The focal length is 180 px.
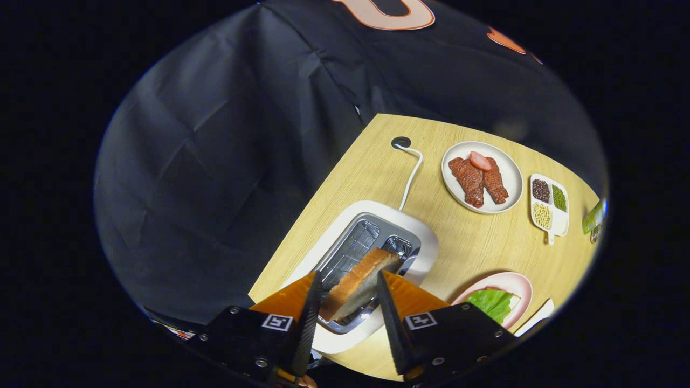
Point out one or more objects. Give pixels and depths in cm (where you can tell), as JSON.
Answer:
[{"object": "pink plate", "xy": [520, 285]}, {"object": "three-part dish", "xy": [560, 221]}, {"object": "greens", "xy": [491, 303]}, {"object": "desk", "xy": [469, 242], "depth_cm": 27.7}]

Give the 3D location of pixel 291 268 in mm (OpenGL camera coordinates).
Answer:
(-149, -195, -400)

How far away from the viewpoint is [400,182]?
1.327 feet

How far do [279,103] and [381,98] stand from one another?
19.71 inches

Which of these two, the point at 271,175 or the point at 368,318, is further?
the point at 271,175

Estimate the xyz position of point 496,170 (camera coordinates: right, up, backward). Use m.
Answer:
(0.336, 0.082, -0.300)

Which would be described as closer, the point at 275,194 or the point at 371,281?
the point at 371,281

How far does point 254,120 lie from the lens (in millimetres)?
591

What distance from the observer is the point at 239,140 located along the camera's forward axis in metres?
0.57

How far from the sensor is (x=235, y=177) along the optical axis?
0.62 meters

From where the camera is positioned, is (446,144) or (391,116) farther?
(391,116)

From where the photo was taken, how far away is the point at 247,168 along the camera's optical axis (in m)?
0.65

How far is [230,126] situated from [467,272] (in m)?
0.88

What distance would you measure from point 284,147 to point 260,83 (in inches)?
15.35

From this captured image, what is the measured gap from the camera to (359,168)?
0.48m

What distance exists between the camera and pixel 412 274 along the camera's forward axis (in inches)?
5.76

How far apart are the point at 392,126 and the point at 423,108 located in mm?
278

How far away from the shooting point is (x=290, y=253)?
42.4cm
